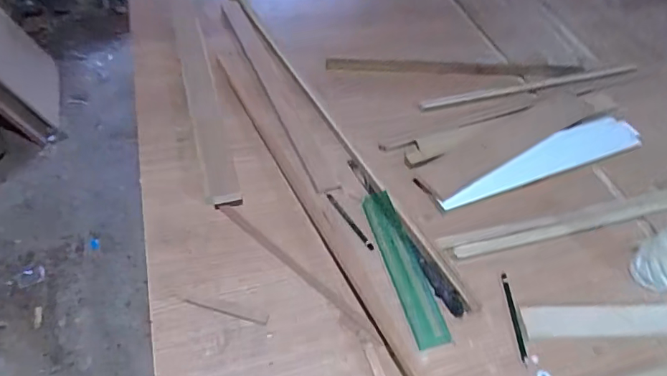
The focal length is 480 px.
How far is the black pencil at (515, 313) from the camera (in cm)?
66.5
